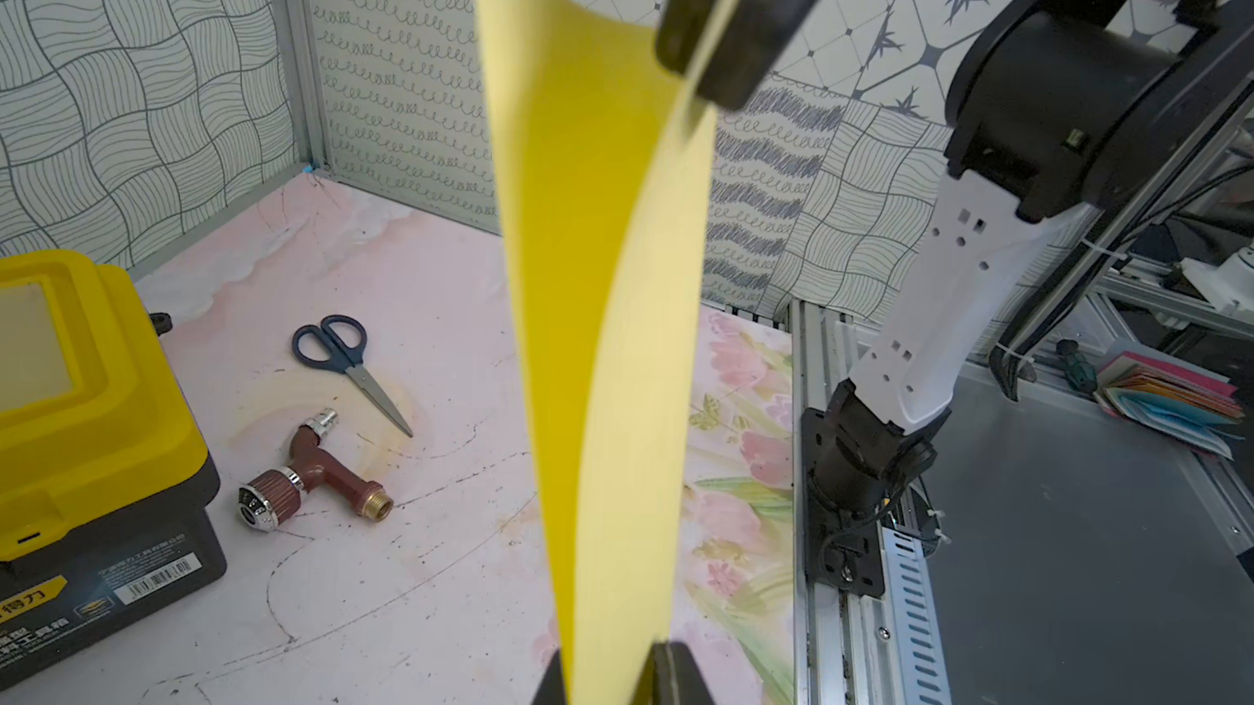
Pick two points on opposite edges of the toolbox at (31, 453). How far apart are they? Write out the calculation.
True size: about 23.4 cm
Endpoints: (31, 253), (31, 674)
Size in pixels = 674 - 253 = 421 px
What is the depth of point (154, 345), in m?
0.332
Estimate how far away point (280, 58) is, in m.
0.737
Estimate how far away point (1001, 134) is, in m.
0.285
